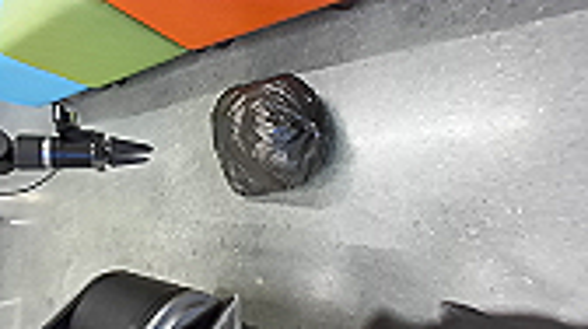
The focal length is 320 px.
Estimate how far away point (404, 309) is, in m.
0.66
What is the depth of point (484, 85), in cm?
66.6
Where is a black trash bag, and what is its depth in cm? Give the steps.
Location: (271, 127)
Edges: (258, 81), (285, 186)
Apparent size = sqrt((285 - 258)**2 + (186 - 81)**2) = 108 px
Physical size ~ 24.8 cm
Depth = focal length * physical size / apparent size = 320 * 24.8 / 108 = 73.5 cm
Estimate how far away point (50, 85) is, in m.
1.35
